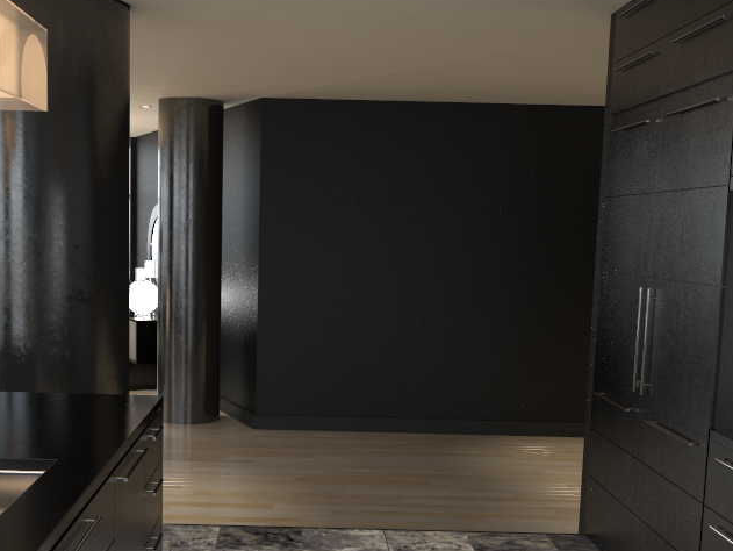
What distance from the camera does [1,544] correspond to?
74.8 inches

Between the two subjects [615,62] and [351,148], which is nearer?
[615,62]

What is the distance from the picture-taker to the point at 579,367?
8.71 meters

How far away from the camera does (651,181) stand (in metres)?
4.36

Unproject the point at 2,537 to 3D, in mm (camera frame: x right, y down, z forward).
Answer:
(-717, 515, 1944)

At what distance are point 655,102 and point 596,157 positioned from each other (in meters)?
4.29

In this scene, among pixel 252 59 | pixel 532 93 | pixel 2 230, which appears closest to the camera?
pixel 2 230

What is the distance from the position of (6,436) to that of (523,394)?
20.6ft

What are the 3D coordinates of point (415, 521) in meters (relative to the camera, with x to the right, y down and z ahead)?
(0.29, 1.44, 5.96)

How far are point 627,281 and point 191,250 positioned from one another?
477 cm

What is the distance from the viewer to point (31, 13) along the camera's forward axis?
4.56 meters

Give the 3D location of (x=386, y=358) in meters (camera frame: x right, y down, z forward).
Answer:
(0.16, 0.70, 8.60)

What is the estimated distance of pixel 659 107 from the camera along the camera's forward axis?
172 inches

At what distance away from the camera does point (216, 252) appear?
8.73 metres

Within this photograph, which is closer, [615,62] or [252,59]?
[615,62]

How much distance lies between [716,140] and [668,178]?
0.45 meters

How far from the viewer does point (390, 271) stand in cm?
857

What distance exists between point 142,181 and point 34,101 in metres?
9.13

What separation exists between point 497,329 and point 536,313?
1.13ft

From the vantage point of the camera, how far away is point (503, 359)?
8.66 metres

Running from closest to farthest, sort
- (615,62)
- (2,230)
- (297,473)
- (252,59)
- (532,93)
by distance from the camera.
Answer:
1. (2,230)
2. (615,62)
3. (252,59)
4. (297,473)
5. (532,93)

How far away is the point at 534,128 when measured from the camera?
8595mm
